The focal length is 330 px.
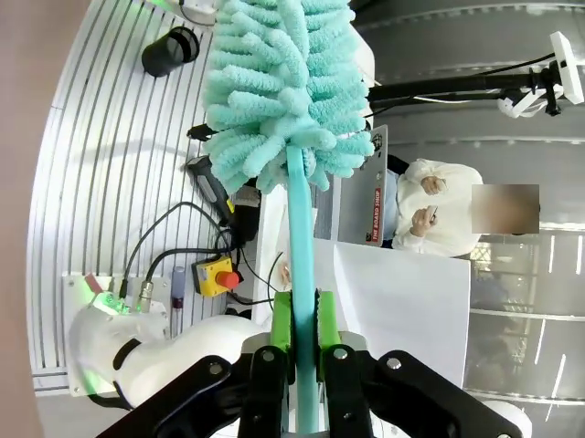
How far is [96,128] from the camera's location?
0.530 meters

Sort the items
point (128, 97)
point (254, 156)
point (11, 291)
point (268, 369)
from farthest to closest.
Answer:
point (128, 97), point (11, 291), point (254, 156), point (268, 369)

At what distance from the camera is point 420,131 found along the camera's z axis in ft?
7.923

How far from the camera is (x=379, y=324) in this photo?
0.602 metres

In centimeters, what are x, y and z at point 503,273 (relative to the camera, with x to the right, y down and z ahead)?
(143.9, 33.8, 193.7)

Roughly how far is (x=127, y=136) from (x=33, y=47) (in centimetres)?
29.4

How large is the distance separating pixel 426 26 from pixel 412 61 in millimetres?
393

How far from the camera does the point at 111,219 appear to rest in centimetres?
56.9

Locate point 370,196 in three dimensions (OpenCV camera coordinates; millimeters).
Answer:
(223, -78, 930)

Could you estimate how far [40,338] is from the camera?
1.461 feet

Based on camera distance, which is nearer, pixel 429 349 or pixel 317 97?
pixel 317 97

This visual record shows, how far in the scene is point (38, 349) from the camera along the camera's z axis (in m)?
0.440

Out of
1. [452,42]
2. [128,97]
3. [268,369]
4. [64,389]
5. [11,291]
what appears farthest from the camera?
[452,42]

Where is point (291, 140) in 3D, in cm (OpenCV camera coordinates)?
(-0.1, -4.5, 17.3)

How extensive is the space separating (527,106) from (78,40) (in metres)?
1.268

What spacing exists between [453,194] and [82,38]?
1495 millimetres

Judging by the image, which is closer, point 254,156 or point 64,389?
point 254,156

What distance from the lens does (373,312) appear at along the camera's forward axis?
601mm

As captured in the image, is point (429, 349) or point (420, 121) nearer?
point (429, 349)

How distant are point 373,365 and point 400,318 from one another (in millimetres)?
504

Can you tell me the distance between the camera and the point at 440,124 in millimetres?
2309

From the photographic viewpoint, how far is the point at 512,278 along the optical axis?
189.2 centimetres

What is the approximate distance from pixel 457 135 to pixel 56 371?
102.46 inches
